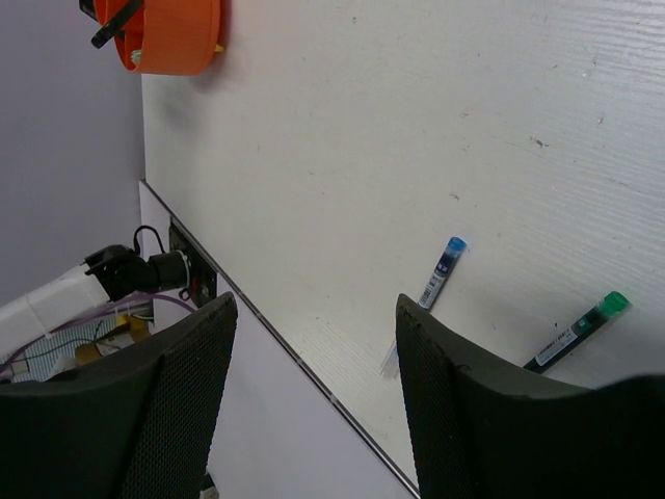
Is it the case that the spot at pixel column 129, row 285 is closer to the camera than the spot at pixel column 528, row 186?
(A) No
(B) Yes
=> A
The spot at pixel column 370, row 207 vs the spot at pixel column 572, row 309: is the first one farther from the camera?
(A) Yes
(B) No
=> A
Which one's nearer, the spot at pixel column 251, row 397 or the spot at pixel column 282, row 264?
(A) the spot at pixel column 282, row 264
(B) the spot at pixel column 251, row 397
=> A
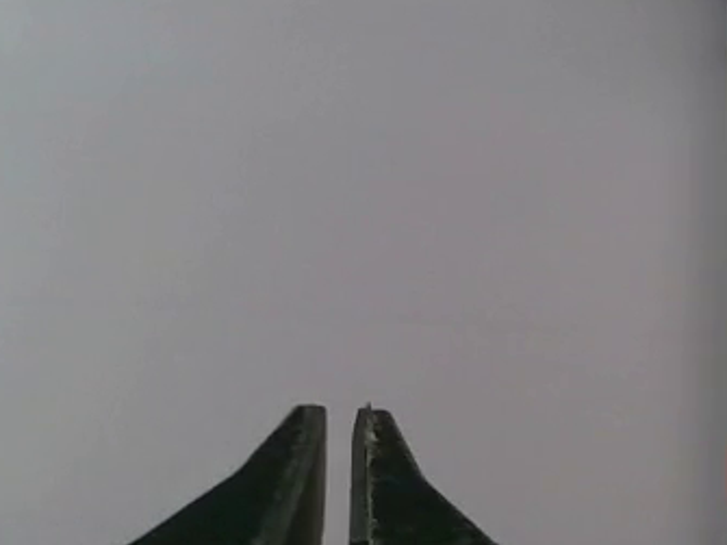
Is it the case that the spot at pixel column 615, row 81 is closer to the camera than the spot at pixel column 278, row 444?
(A) Yes
(B) No
=> B
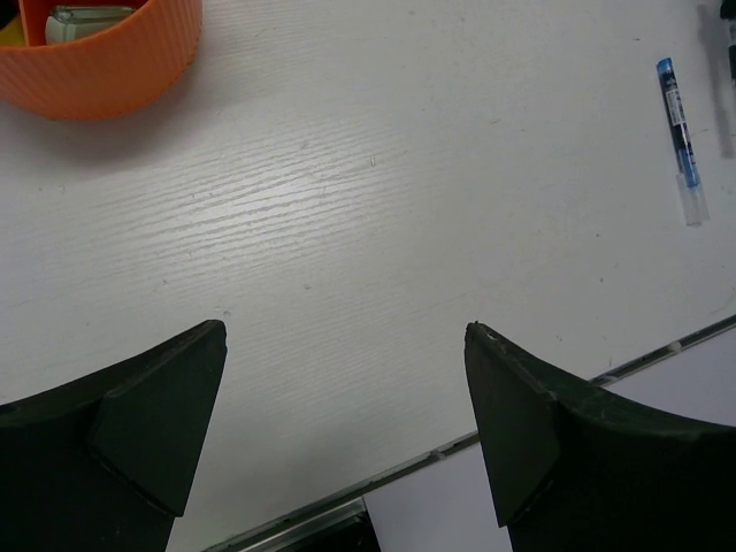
Is it the case that the spot at pixel column 699, row 135 is closer to the camera than the spot at pixel column 467, row 250?
(A) Yes
(B) No
=> B
